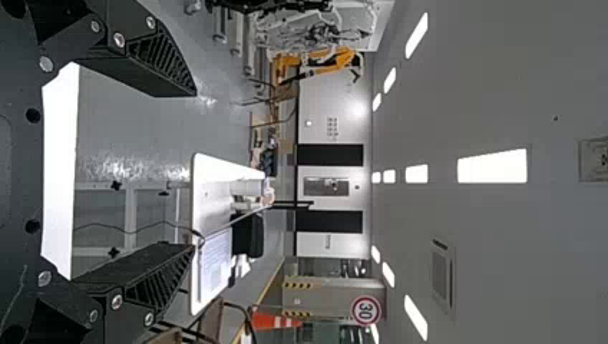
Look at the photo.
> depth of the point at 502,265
2.65 m
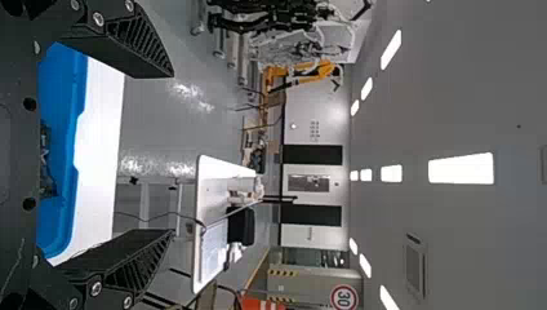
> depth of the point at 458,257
2.80 m
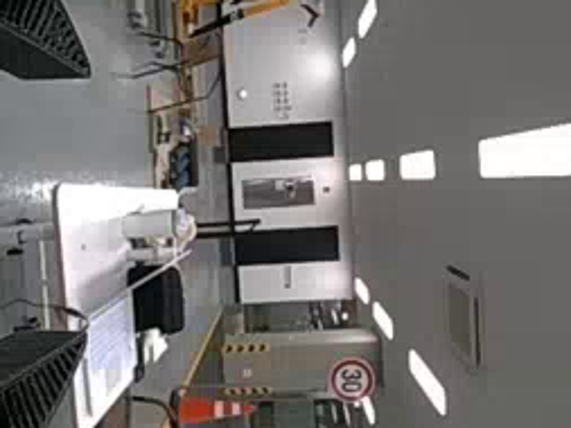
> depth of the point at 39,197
2.40 m
